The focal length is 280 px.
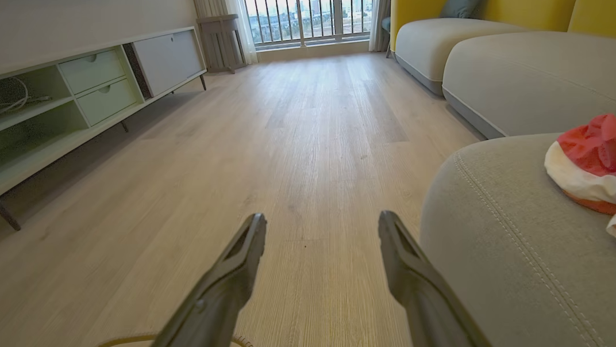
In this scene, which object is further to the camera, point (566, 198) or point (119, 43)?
point (119, 43)

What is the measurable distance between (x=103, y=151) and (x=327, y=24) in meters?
3.047

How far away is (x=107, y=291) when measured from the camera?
0.759 metres

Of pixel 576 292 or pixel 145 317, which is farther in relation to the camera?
pixel 145 317

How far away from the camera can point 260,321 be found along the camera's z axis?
0.621m

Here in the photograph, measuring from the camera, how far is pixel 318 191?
1.022 meters

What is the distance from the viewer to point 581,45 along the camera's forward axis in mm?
890

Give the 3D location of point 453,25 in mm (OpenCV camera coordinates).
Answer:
(928, -940, 1773)

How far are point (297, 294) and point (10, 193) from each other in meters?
1.562

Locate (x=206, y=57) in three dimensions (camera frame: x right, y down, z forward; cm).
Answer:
(-116.6, -133.8, 334.7)

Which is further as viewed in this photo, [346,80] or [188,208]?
[346,80]

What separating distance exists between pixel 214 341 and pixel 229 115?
198.4 centimetres

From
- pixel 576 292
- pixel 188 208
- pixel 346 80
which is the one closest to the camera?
pixel 576 292

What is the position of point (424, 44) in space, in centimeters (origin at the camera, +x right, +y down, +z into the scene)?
(73.8, -81.5, 178.1)

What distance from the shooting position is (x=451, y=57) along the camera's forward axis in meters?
1.430

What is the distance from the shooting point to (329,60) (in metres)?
3.273

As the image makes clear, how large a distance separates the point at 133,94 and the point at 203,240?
1.267m

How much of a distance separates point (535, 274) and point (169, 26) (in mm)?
3224

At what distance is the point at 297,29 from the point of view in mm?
3715

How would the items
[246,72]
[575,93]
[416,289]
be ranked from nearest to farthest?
[416,289] < [575,93] < [246,72]

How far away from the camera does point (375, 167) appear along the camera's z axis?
1.115m

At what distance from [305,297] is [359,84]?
1878 mm

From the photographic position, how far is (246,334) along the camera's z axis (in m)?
0.599
